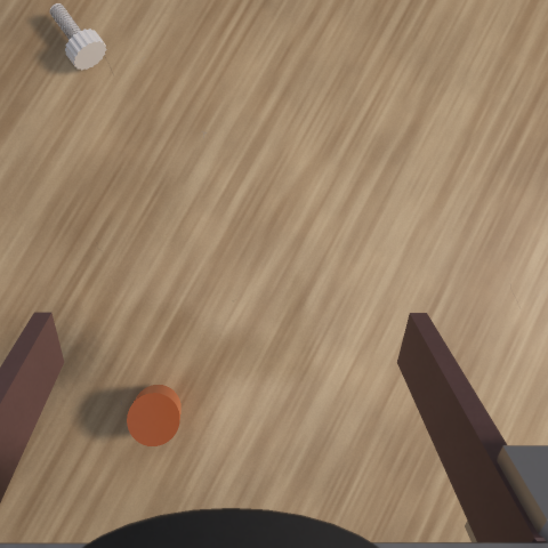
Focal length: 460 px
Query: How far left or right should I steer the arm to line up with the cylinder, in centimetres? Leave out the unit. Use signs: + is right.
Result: -3.5
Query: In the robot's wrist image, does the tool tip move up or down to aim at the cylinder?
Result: down
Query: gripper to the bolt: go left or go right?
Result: left
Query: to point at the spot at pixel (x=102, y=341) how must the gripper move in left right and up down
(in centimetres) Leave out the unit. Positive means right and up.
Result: -6.6, -6.1
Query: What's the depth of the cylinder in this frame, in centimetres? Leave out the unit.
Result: 20.8
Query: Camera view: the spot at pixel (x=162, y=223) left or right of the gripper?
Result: left
